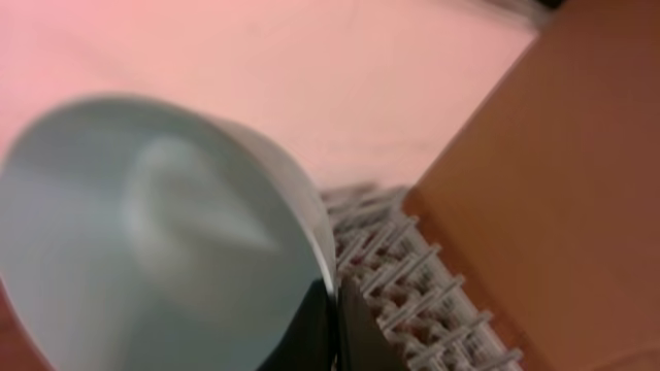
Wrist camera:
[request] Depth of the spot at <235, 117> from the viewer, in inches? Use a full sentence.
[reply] Measured from the camera, the spot at <235, 117> is 13.4in away.
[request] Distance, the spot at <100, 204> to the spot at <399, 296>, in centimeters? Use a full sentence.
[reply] The spot at <399, 296> lies at a distance from the spot at <100, 204> of about 43.4cm.
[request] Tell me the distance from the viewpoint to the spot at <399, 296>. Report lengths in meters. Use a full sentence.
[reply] Relative to the camera, the spot at <399, 296> sits at a depth of 0.494m.
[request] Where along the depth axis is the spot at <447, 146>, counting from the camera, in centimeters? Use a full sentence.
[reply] The spot at <447, 146> appears at a camera distance of 62.8cm.
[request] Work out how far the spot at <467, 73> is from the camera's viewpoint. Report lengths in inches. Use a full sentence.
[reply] The distance between the lens and the spot at <467, 73> is 19.6in.
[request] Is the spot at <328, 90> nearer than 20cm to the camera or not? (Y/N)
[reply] N
